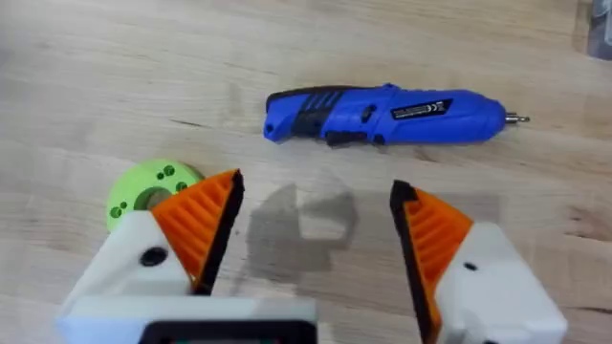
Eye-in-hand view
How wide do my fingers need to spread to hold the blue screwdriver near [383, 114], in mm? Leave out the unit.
49
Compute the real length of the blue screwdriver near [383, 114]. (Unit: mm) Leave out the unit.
198
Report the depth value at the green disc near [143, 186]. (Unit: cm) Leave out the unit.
30.6
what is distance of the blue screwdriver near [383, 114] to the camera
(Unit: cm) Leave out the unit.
28.5
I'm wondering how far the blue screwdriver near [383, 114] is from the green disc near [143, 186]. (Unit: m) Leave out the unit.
0.215
